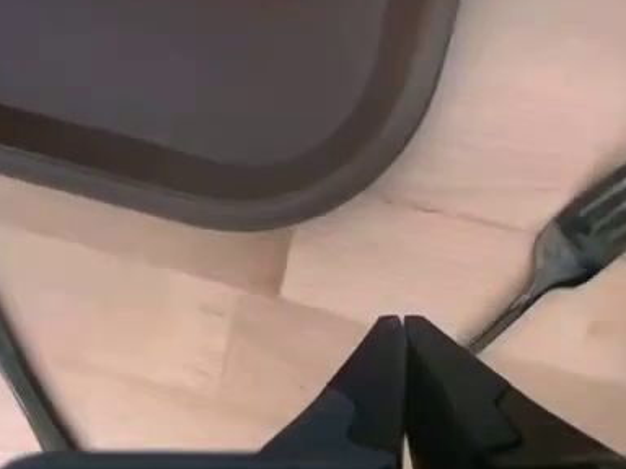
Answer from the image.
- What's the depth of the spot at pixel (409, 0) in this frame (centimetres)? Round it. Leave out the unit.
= 17
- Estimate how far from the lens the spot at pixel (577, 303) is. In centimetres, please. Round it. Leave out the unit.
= 18
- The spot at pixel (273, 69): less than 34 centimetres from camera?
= yes
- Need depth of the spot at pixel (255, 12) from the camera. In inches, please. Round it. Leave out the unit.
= 7
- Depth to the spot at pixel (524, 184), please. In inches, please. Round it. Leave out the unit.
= 7
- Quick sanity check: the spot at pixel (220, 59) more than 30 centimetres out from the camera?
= no
